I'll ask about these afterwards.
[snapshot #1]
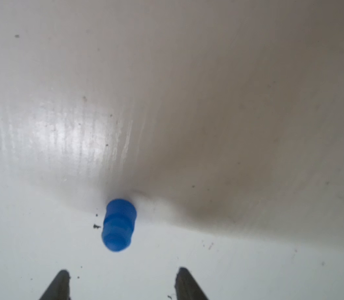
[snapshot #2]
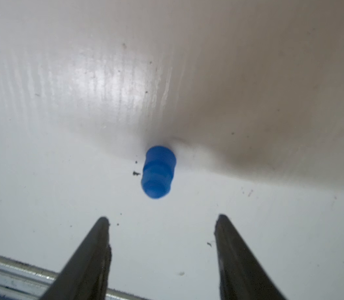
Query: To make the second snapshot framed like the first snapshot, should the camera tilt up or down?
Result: up
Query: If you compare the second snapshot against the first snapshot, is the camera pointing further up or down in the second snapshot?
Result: down
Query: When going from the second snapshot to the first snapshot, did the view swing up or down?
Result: up
